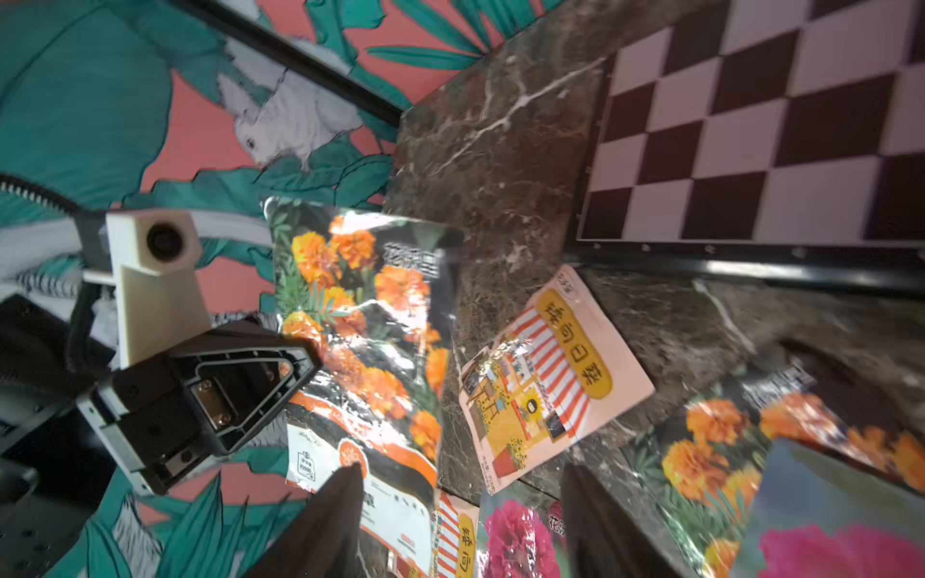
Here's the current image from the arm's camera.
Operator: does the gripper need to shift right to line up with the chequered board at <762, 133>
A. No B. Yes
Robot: B.
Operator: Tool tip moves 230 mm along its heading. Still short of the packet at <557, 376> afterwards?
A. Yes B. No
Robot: B.
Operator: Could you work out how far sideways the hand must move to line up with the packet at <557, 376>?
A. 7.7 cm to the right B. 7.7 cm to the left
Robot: A.
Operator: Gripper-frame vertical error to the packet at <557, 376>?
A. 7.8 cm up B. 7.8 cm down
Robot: B.
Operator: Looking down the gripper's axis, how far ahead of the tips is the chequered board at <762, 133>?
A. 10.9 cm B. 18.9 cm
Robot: A.
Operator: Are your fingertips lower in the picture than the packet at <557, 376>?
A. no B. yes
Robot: B.
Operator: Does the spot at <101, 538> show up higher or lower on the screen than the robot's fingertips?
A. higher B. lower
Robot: B.
